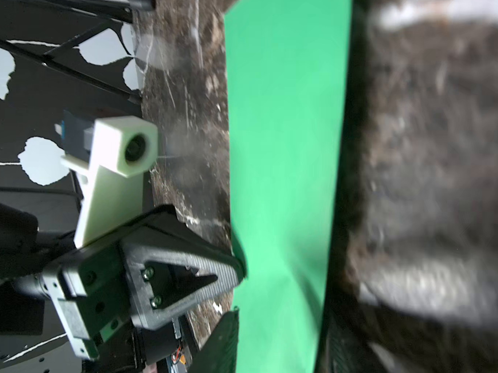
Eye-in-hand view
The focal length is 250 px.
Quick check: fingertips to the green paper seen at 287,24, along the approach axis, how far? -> 1.6 inches.
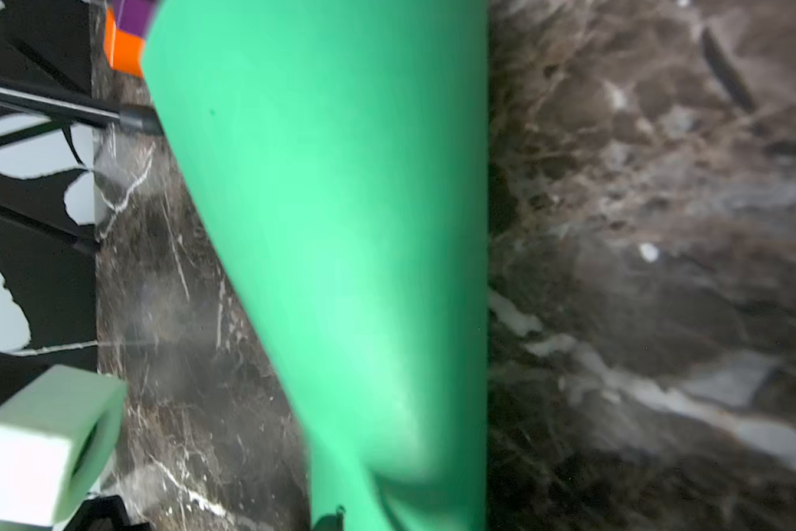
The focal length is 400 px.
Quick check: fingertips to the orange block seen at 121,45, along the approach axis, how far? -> 9.7 inches.
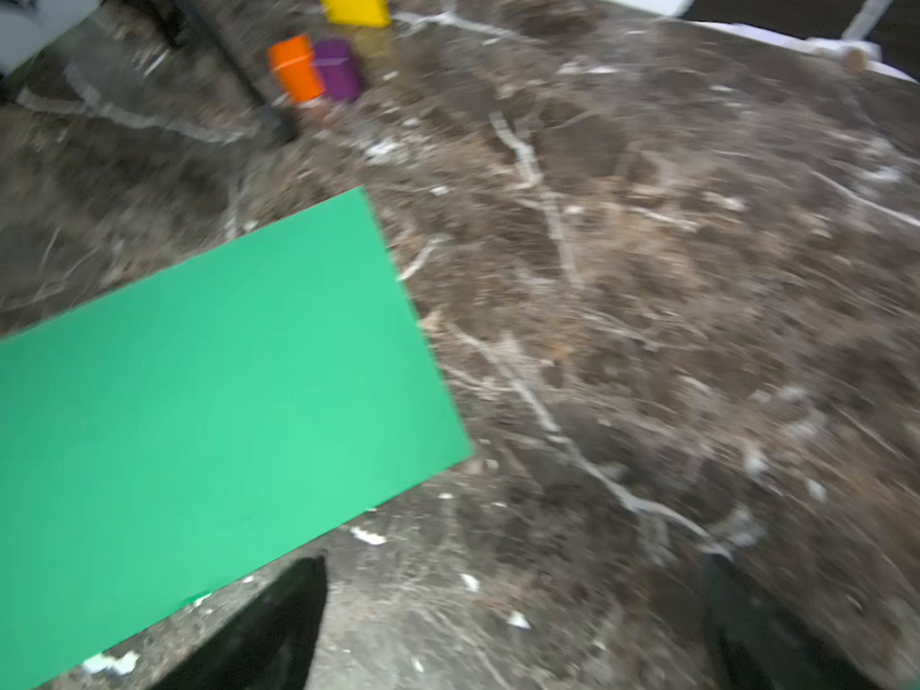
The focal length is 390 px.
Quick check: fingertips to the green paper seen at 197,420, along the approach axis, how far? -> 4.8 inches.
